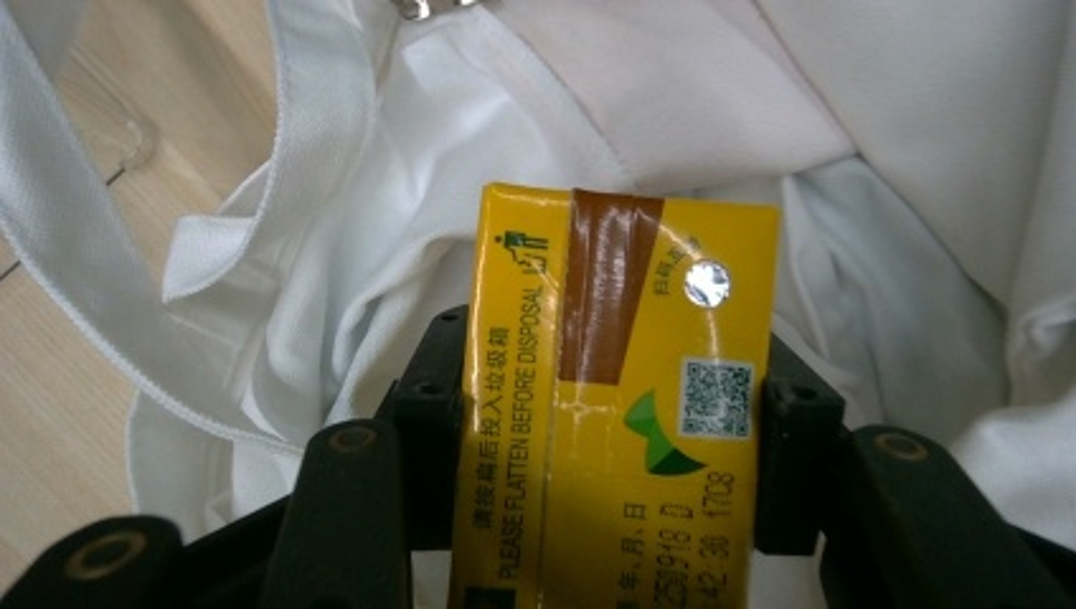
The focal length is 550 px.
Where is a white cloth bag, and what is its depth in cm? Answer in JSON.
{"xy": [871, 112], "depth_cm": 15.6}
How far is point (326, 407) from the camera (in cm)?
16.4
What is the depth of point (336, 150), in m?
0.134
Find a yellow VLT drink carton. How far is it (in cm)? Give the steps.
Position in the image: (617, 338)
Edge pixels: (465, 394), (756, 418)
Span in pixels = √((756 − 465)² + (418 − 394)²) = 292 px
Physical span ≈ 4.0 cm
Distance from the camera = focal length × physical span ÷ span in pixels = 550 × 4.0 ÷ 292 = 7.5 cm
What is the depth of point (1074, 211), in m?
0.107
